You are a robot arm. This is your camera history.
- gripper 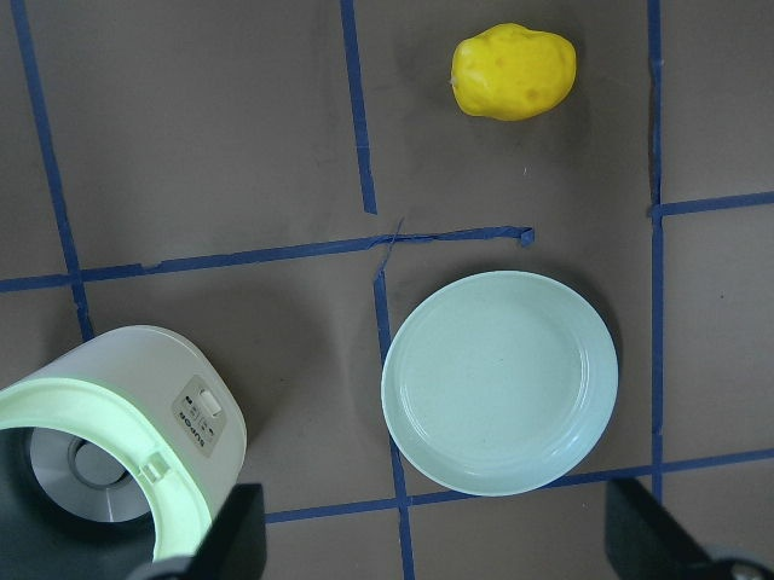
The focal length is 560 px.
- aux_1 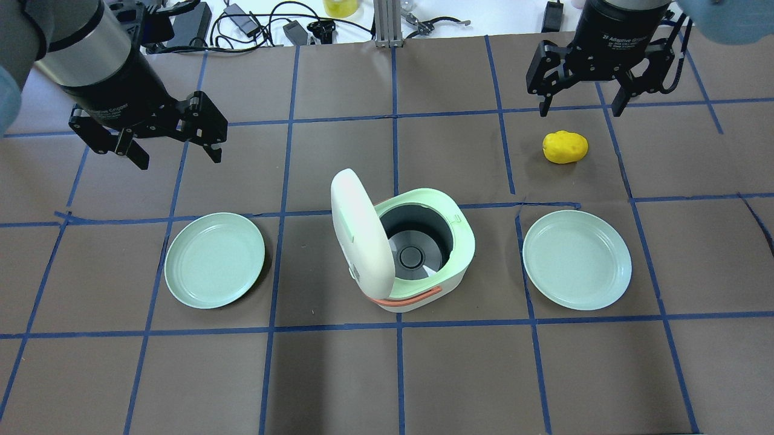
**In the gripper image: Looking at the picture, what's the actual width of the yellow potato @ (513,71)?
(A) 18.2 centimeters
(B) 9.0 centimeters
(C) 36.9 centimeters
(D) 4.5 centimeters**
(B) 9.0 centimeters

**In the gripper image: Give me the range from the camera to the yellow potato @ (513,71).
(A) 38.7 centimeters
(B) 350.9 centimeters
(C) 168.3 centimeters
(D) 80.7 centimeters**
(A) 38.7 centimeters

